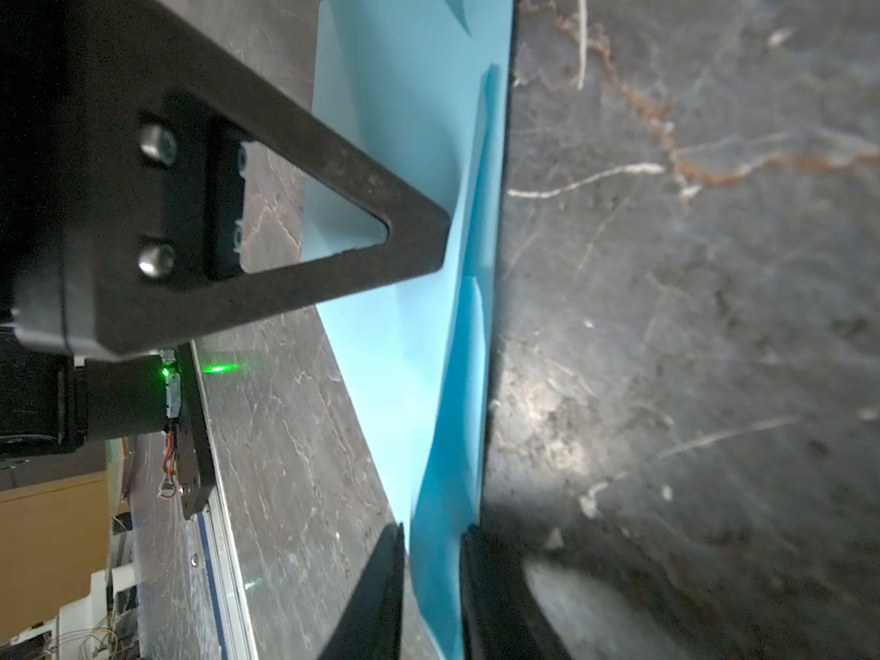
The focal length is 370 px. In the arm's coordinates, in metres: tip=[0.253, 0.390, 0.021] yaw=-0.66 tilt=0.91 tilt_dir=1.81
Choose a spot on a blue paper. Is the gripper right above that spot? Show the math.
Blue paper: pixel (410, 88)
Where the gripper would land: (448, 532)
Gap right in the picture ≈ -0.012 m
Gap up in the picture ≈ 0.120 m
Picture right, in the arm's axes = (cos(yaw), sin(yaw)) = (cos(-0.66), sin(-0.66)) = (0.790, -0.613)
Picture up, in the arm's axes = (-sin(yaw), cos(yaw)) = (0.613, 0.790)
Move = gap right × picture right + gap up × picture up = -0.012 × (0.790, -0.613) + 0.120 × (0.613, 0.790) = (0.064, 0.102) m
Goal = tip + move = (0.253, 0.390) + (0.064, 0.102) = (0.317, 0.492) m
Length of the move = √(0.064² + 0.102²) = 0.120 m
Lined up (within 0.02 m)? 0.120 ≥ 0.02, so no
